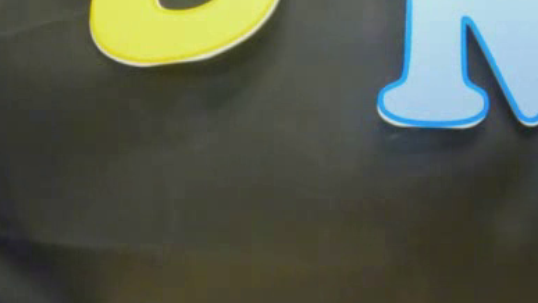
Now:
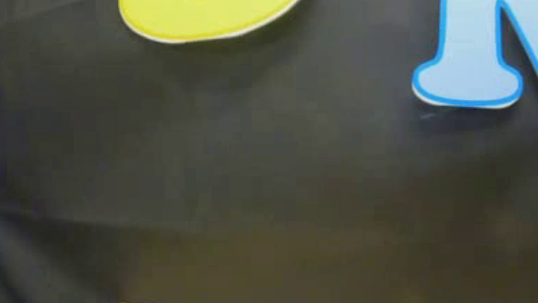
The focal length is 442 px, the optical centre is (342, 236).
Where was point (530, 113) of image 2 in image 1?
[497, 131]
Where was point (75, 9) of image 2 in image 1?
[50, 29]
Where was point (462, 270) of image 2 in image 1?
[433, 288]
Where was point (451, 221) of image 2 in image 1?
[420, 240]
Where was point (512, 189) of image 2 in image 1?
[480, 207]
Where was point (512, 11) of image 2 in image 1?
[477, 28]
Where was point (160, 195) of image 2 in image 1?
[134, 217]
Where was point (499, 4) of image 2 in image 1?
[465, 22]
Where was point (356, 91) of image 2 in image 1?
[323, 112]
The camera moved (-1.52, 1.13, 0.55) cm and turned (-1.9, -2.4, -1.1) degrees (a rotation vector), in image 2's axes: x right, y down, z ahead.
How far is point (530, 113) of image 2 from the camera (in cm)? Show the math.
Match in image 1: (497, 131)
Lens distortion: too large to triangulate
Depth by eye ≈ 50.3 cm
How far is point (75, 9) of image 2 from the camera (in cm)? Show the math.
Match in image 1: (50, 29)
Lens distortion: too large to triangulate
Depth by eye ≈ 56.0 cm
